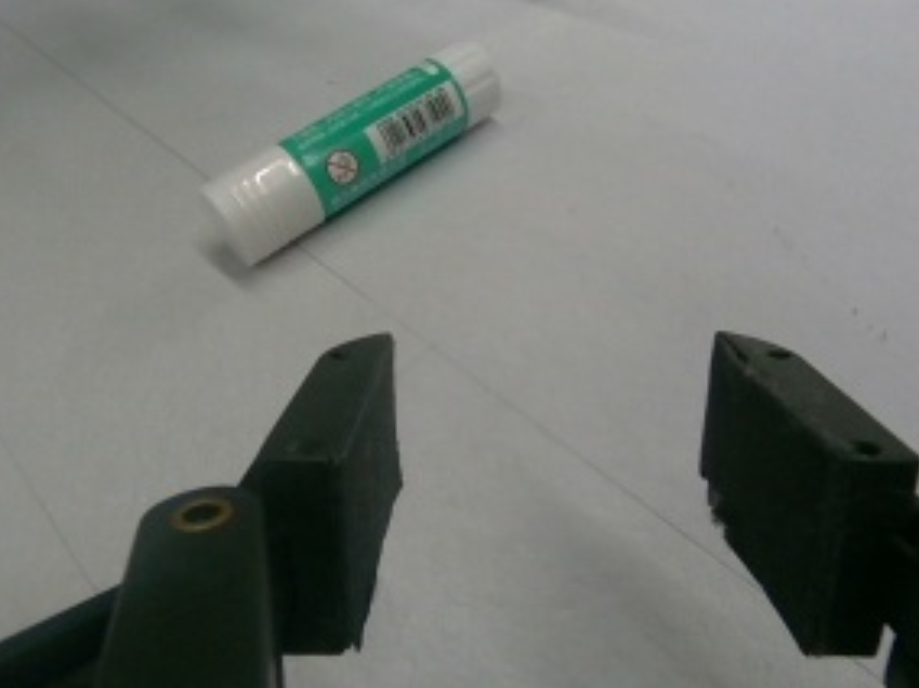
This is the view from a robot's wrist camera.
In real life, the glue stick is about 95 mm long.
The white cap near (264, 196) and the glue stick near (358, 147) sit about 30 mm from each other.
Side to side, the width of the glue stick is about 23 mm.
